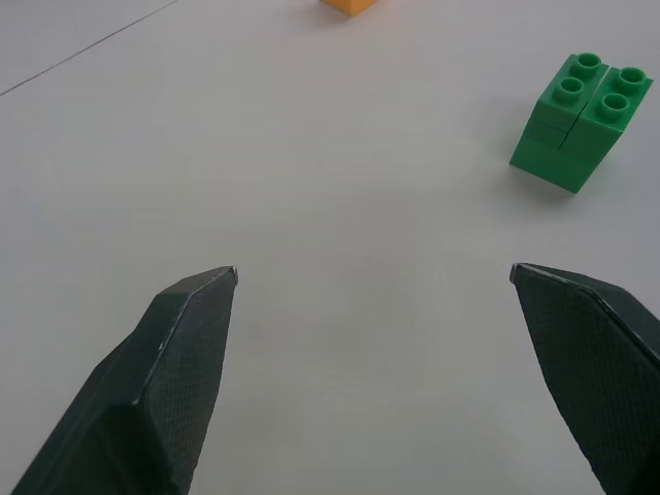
**Given 0.5 m, is pixel (6, 99) nearer the camera than that? Reply YES or NO.**
YES

**From the camera's point of view, is pixel (623, 373) more than 0.046 m away? Reply YES or NO.**
YES

**From this vantage point, how far off is pixel (198, 417), in m? Tell me briefly.**
Roughly 0.072 m from the viewpoint.

